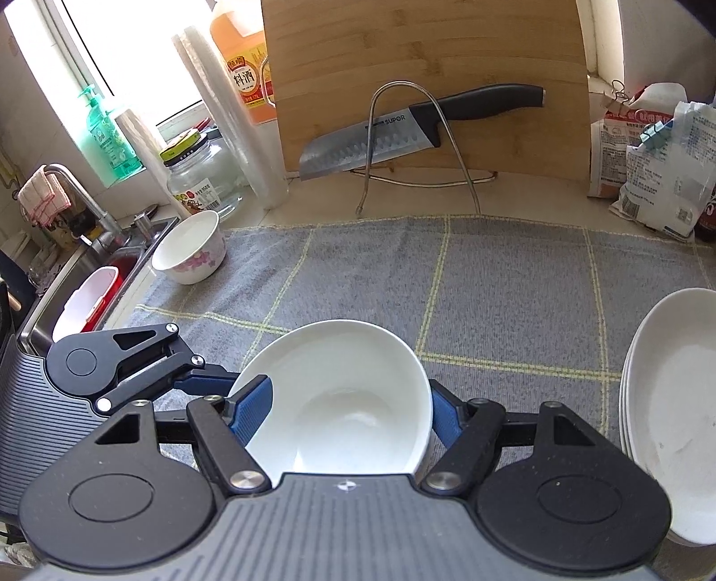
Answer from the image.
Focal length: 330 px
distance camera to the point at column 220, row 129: 37.4 centimetres
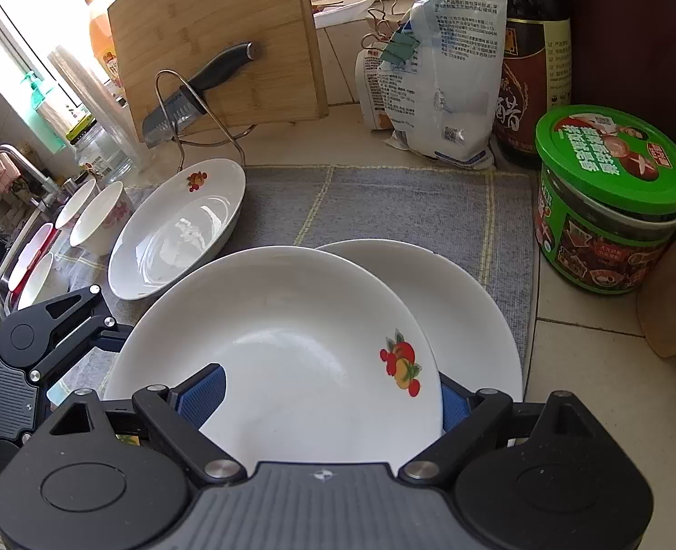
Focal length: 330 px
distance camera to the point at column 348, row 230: 26.0 centimetres
